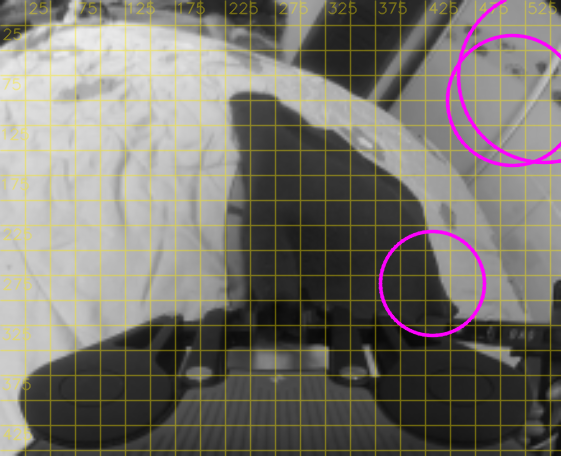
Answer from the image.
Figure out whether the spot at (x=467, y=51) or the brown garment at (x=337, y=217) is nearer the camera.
brown garment at (x=337, y=217)
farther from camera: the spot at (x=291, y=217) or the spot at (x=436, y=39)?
spot at (x=436, y=39)
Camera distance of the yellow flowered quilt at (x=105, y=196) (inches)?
6.0
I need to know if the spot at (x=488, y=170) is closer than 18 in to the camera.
no
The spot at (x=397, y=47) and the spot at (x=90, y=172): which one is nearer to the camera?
spot at (x=90, y=172)
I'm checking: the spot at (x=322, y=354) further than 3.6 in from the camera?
yes
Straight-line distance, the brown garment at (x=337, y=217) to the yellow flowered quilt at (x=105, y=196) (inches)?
6.5
